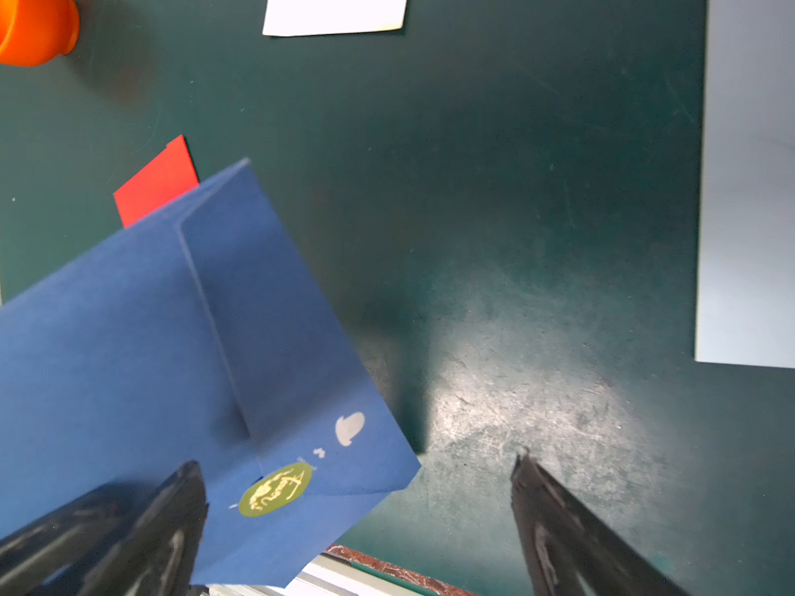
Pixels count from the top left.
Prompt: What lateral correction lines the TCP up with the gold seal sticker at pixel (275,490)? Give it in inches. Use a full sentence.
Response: To line the gripper up with the gold seal sticker at pixel (275,490), it needs to move 1.2 inches left.

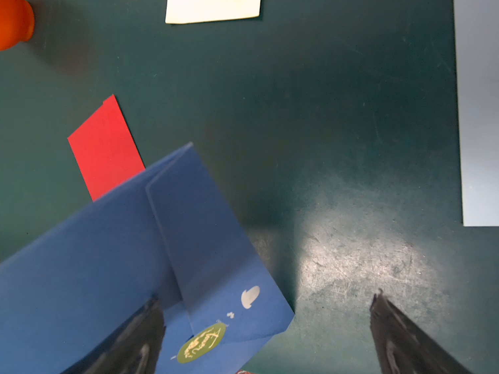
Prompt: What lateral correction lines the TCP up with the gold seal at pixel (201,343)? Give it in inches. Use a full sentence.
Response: To line the gripper up with the gold seal at pixel (201,343), it needs to move 1.5 inches left.

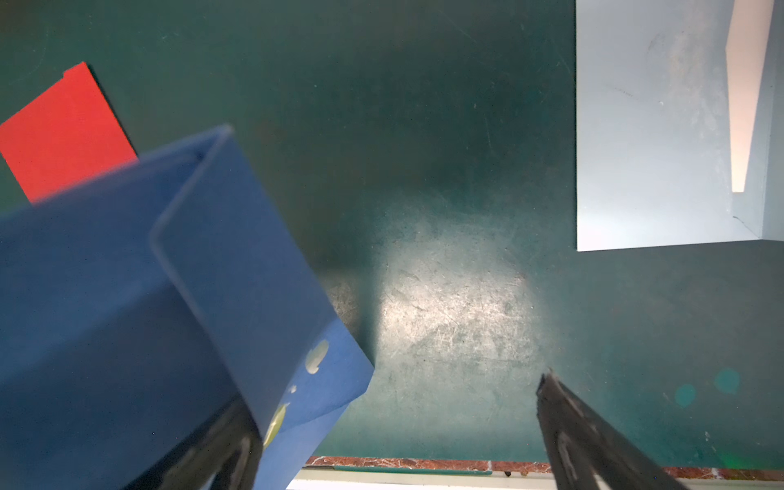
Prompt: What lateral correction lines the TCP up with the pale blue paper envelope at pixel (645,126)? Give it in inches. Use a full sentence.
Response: To line the gripper up with the pale blue paper envelope at pixel (645,126), it needs to move 6.1 inches right.

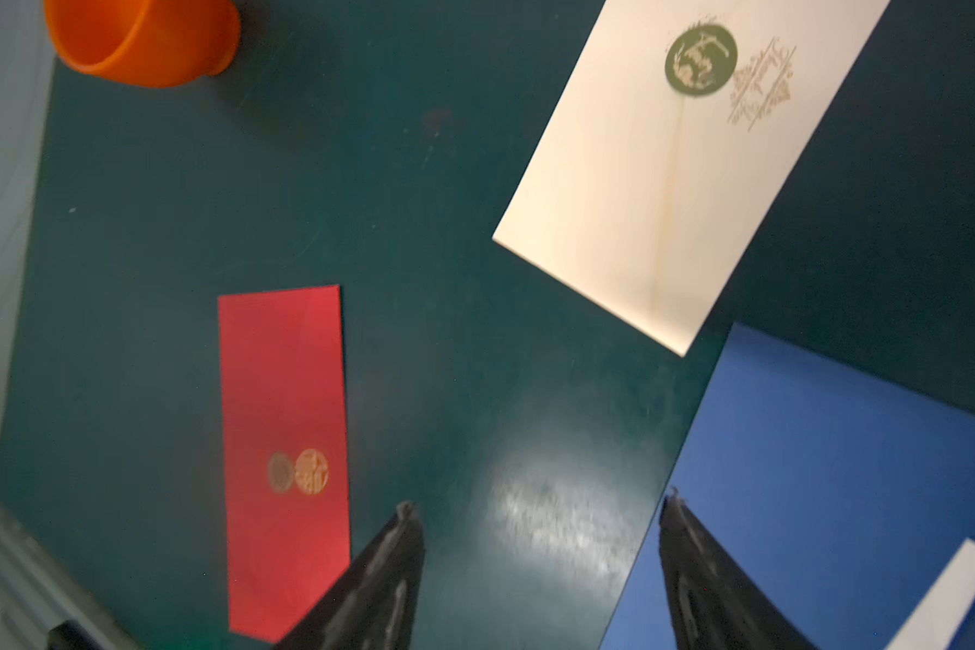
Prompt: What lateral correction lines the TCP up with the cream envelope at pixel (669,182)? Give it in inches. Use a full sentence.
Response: To line the gripper up with the cream envelope at pixel (669,182), it needs to move 2.4 inches right.

